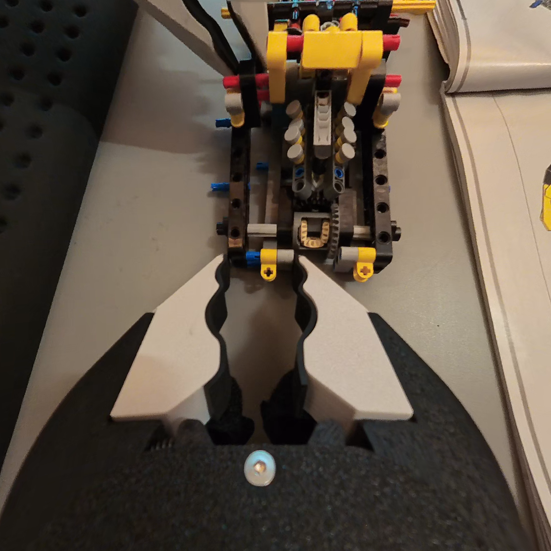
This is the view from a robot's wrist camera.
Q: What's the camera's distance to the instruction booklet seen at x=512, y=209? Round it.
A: 0.16 m.
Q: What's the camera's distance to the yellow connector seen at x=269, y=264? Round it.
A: 0.13 m.
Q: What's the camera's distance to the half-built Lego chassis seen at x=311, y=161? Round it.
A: 0.14 m.
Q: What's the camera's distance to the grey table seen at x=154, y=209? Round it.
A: 0.17 m.
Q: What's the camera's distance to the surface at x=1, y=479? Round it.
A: 0.12 m.
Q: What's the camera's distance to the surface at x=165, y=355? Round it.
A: 0.08 m.
